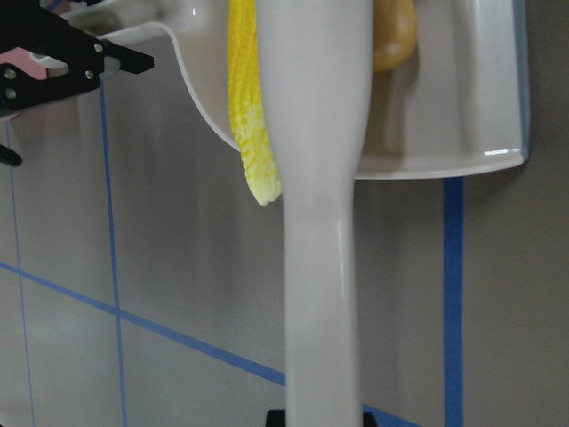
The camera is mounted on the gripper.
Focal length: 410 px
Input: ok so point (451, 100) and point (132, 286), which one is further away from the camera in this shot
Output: point (132, 286)
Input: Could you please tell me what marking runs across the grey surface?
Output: Straight blue lines
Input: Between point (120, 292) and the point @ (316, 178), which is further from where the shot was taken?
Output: point (120, 292)
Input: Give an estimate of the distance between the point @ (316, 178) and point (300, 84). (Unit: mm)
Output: about 30 mm
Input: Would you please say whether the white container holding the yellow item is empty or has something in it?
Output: The white container has something in it.
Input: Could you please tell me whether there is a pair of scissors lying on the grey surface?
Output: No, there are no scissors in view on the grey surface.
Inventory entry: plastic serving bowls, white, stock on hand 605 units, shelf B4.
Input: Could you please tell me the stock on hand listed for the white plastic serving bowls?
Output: 605 units
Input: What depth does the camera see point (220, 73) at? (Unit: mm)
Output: about 248 mm
